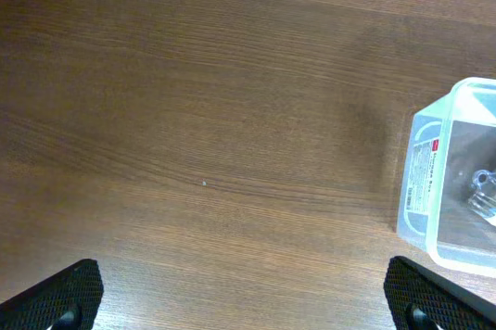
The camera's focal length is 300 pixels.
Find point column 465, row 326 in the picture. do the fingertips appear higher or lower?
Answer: higher
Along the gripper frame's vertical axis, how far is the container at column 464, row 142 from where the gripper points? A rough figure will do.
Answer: 7 cm down
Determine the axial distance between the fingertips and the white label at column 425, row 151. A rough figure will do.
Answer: about 23 cm
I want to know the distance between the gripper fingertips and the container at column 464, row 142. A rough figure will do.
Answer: about 40 cm
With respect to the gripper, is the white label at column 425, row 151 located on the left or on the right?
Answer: right
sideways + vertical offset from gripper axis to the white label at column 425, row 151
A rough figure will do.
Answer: 19 cm to the right and 5 cm down
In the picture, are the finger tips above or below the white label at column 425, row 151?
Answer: below
